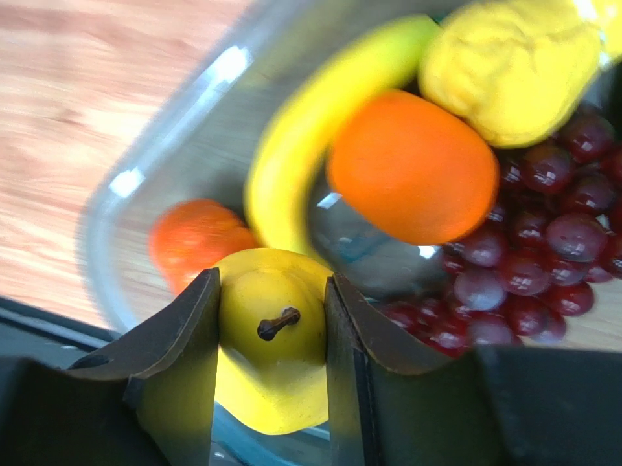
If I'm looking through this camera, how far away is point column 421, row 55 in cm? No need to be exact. about 20 cm
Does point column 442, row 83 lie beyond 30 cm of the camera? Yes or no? no
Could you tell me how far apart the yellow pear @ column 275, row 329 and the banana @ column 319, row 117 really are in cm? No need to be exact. about 12 cm
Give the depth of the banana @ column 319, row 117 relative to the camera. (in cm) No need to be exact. about 21 cm
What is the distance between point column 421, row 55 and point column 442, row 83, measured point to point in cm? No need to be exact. about 3 cm
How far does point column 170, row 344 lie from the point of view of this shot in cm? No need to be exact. about 8 cm
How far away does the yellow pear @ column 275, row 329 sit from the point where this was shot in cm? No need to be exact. about 12 cm
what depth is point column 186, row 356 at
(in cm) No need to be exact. about 8 cm
